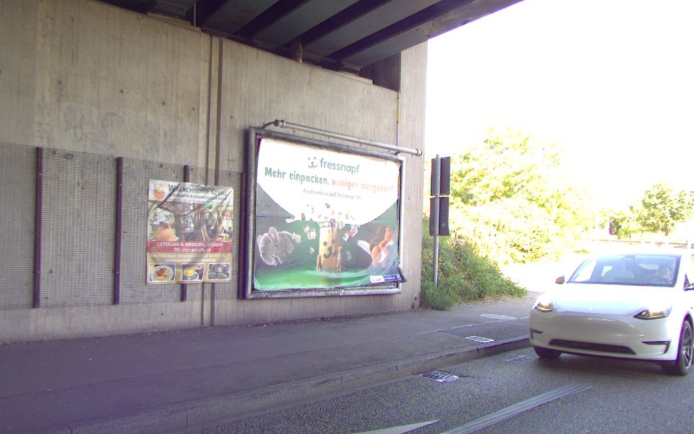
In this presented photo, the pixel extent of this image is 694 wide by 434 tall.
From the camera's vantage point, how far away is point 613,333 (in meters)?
7.49

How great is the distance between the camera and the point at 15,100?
7018 millimetres

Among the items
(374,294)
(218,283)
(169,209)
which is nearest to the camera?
(169,209)

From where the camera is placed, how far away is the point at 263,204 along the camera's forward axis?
9485mm

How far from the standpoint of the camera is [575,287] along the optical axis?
8.62m

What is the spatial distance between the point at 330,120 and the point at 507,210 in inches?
1644

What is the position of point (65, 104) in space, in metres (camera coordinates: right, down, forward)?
(-3.75, -1.44, 7.44)

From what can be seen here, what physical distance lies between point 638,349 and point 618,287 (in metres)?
1.03

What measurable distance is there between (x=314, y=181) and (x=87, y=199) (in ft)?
13.2

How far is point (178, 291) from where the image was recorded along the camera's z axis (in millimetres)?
8502

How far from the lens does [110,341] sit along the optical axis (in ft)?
23.6

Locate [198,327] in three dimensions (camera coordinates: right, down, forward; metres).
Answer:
(-2.28, 1.64, 8.62)

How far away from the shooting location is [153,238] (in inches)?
326

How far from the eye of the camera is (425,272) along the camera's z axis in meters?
14.7

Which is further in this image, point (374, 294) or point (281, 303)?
point (374, 294)

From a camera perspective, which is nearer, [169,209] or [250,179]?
[169,209]

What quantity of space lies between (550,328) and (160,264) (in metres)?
5.64

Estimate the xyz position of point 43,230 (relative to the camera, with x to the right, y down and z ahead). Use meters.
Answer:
(-3.95, 0.16, 7.20)

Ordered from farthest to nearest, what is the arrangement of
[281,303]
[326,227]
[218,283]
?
[326,227]
[281,303]
[218,283]

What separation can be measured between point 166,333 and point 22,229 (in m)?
2.34

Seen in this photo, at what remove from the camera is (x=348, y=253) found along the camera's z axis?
10894 mm

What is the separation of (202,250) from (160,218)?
0.83 metres

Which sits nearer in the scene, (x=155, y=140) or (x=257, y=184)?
(x=155, y=140)
